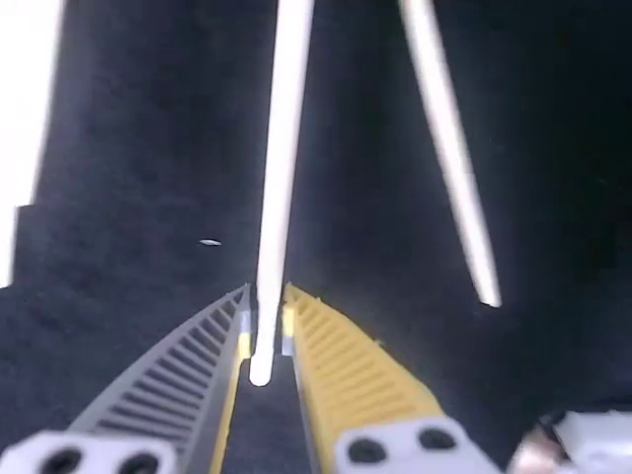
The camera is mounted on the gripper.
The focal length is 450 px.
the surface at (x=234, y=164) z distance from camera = 14.8cm
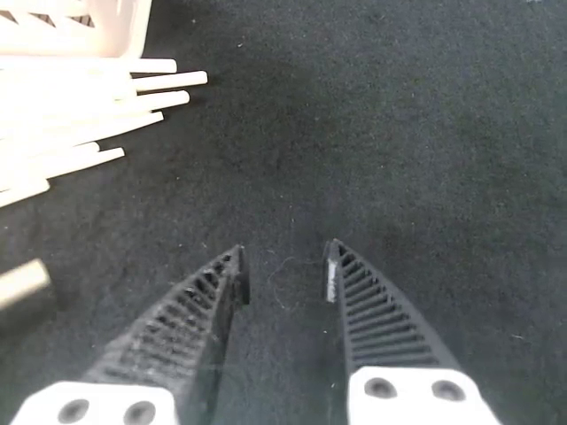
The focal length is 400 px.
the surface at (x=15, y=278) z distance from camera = 17.0cm
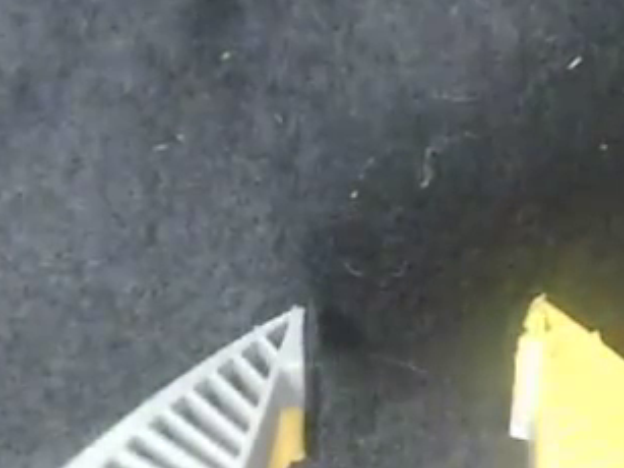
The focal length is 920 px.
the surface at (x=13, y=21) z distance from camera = 11.6cm
